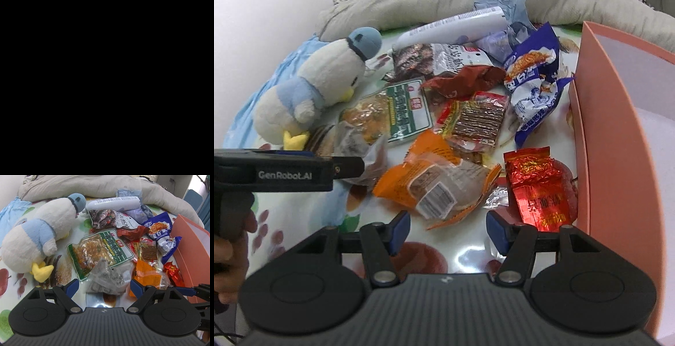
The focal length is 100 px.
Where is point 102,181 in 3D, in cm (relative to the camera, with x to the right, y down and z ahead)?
(-1.3, -39.7, 39.8)

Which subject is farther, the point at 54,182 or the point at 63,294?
the point at 54,182

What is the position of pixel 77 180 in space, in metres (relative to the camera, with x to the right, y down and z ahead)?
(-0.142, -0.388, 0.363)

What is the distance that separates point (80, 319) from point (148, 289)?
73 mm

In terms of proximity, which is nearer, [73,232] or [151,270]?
[151,270]

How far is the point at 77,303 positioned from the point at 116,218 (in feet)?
0.88

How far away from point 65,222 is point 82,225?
0.11m

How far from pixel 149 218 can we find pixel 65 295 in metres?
0.36

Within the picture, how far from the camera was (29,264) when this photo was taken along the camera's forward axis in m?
0.14

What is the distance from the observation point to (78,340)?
0.111 ft

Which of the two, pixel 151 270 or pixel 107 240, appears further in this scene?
pixel 107 240

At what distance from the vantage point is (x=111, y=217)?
0.28 m

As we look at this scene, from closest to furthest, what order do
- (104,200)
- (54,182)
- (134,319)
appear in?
(134,319) → (104,200) → (54,182)

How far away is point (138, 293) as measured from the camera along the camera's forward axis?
4.22 inches

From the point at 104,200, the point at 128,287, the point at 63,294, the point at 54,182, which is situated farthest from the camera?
the point at 54,182

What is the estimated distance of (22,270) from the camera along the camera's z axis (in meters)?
0.14

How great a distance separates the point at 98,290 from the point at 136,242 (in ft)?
0.59

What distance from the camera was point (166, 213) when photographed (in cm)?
26.9

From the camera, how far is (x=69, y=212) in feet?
0.66

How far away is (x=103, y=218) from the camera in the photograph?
0.27 m

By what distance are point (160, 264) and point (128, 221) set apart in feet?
0.60

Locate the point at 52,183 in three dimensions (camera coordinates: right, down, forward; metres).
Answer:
(-0.273, -0.384, 0.342)

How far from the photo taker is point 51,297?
83 mm
